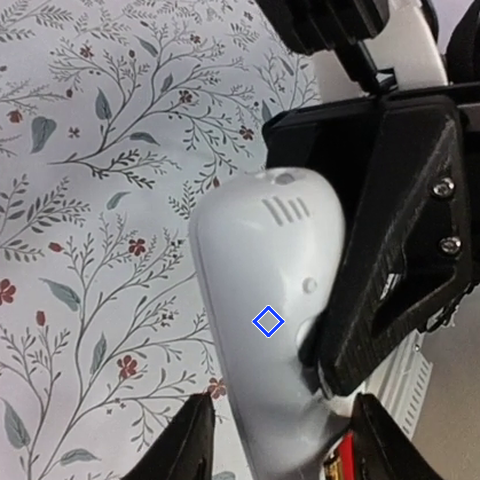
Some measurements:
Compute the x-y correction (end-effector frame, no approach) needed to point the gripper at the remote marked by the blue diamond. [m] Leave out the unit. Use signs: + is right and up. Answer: (-0.003, +0.036)
